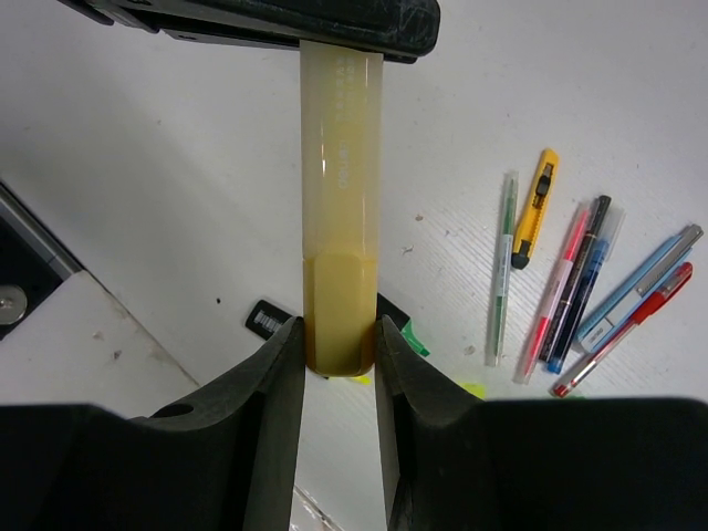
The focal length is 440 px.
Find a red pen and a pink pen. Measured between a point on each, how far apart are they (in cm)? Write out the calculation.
Red pen: pixel (677, 281), depth ≈ 33.7 cm
Pink pen: pixel (527, 364), depth ≈ 32.7 cm
Offset in the image plane ≈ 13.7 cm
Depth offset = 33.7 − 32.7 = 1.0 cm
Distance = √(offset in the image plane² + depth offset²) = √(13.7² + 1.0²) = 13.7 cm
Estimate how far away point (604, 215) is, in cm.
34.2
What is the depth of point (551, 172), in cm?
34.8
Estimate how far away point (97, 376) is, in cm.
31.7
